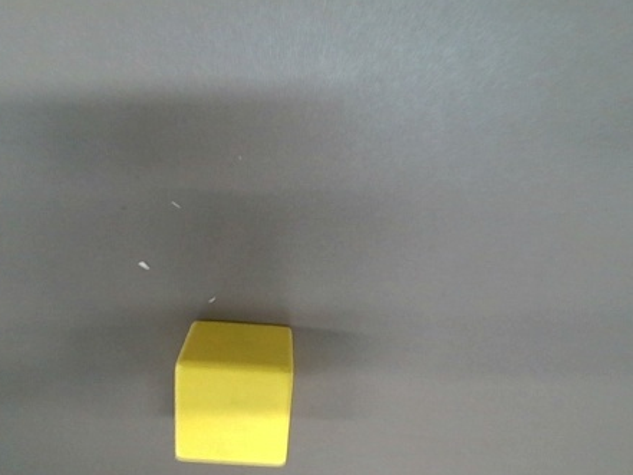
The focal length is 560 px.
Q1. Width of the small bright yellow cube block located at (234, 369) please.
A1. 4.8 cm.

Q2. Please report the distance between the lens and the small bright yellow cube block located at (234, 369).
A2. 23.0 cm.

